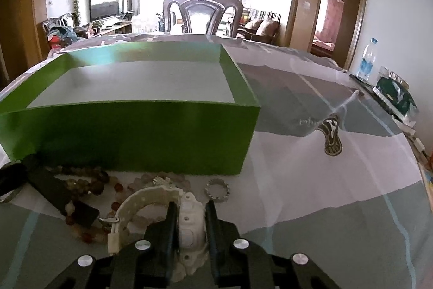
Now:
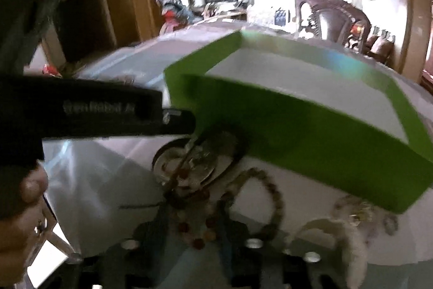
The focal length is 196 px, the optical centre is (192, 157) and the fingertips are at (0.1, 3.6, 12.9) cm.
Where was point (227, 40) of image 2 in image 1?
[53, 65]
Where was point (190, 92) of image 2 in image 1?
[13, 128]
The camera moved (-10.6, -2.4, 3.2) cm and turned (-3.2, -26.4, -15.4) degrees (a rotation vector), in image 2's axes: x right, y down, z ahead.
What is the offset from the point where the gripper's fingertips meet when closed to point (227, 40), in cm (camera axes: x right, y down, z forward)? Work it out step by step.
Match in image 1: (53, 65)
Lens distortion: too large to triangulate
Estimated depth ≈ 24.5 cm
Right of the camera ≈ 5.1 cm
Down from the camera ≈ -17.2 cm
Offset = (right, down, depth) - fingertips = (5.1, -17.2, 24.5) - (0.1, 3.6, 12.9) = (5.0, -20.8, 11.6) cm
Between the fingers? no
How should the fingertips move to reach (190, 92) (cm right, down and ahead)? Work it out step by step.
Match in image 1: (13, 128)
Lens distortion: too large to triangulate
Estimated depth ≈ 17.2 cm
Right of the camera ≈ -0.2 cm
Down from the camera ≈ -6.0 cm
Offset = (right, down, depth) - fingertips = (-0.2, -6.0, 17.2) - (0.1, 3.6, 12.9) = (-0.3, -9.6, 4.3) cm
Between the fingers? no
